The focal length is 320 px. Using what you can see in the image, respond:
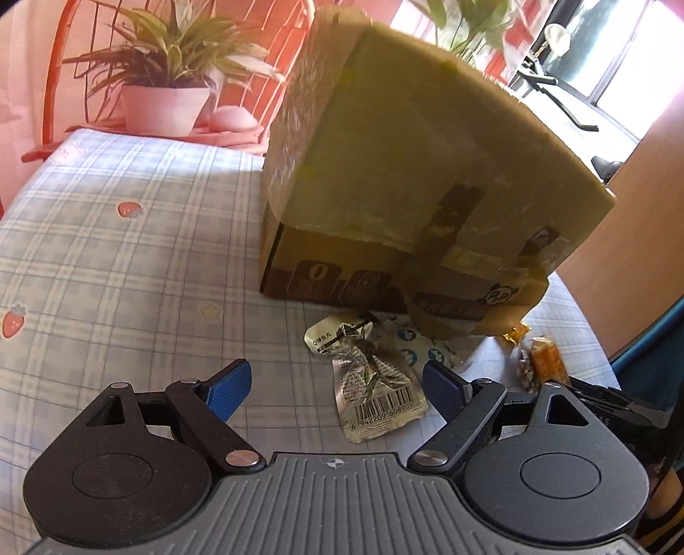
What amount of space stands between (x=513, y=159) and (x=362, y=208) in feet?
0.355

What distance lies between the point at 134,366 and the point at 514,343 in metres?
0.395

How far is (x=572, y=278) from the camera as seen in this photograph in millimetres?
582

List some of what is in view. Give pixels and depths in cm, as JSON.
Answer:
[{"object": "potted plant", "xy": [165, 109], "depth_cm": 37.1}, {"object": "tall cardboard box", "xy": [406, 171], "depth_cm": 17.7}, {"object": "white patterned packet", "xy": [415, 346], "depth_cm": 26.6}, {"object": "crumpled silver snack packet", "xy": [372, 384], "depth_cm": 23.4}, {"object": "checked tablecloth", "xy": [128, 265], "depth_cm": 22.4}]

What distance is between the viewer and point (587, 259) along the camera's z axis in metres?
0.545

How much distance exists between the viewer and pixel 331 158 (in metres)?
0.166

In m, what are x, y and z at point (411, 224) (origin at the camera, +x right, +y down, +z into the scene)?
(0.052, -0.044, 0.210)

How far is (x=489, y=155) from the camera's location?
0.170 m

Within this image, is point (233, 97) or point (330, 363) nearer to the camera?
point (330, 363)

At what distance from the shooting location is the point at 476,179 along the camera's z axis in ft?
0.605

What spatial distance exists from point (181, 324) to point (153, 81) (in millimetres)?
374

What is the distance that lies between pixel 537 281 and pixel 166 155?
451 mm

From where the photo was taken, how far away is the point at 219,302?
0.239 m

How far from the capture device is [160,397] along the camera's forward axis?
84 millimetres

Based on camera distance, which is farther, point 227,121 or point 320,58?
point 227,121

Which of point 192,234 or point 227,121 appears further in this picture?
point 227,121

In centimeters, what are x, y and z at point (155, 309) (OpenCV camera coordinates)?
(-13.6, 1.6, 21.3)

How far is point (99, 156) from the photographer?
0.289 metres
